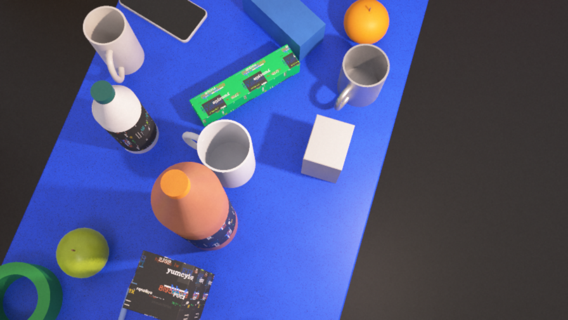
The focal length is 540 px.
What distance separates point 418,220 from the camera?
5.941 ft

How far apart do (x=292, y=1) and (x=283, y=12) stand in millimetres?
25

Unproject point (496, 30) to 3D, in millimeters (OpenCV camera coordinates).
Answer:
(782, -476, 1991)

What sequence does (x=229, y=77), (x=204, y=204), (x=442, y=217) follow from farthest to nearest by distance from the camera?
(x=442, y=217), (x=229, y=77), (x=204, y=204)

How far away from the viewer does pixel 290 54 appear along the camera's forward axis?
3.021 ft

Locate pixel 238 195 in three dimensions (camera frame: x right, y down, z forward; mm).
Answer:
(-76, 58, 897)

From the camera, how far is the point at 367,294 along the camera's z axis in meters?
1.748

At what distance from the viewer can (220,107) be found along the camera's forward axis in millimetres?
896

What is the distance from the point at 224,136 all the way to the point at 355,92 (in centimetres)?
22.6

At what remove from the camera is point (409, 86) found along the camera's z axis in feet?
6.344

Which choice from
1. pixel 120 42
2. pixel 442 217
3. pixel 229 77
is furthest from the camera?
pixel 442 217

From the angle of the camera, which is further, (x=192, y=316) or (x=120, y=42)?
(x=120, y=42)

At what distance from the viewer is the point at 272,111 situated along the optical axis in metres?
0.935

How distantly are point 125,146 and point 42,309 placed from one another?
274mm

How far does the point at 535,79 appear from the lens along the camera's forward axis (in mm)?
1941

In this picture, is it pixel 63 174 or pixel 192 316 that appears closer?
pixel 192 316

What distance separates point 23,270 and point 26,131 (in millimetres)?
1211

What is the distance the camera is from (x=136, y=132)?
82.6 cm

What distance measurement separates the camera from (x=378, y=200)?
182.8 centimetres

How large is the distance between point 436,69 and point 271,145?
121.7 cm

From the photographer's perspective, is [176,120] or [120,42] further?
[176,120]

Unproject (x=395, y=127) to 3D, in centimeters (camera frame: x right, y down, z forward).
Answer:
(39.2, -11.5, 189.4)

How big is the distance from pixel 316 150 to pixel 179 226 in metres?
0.266
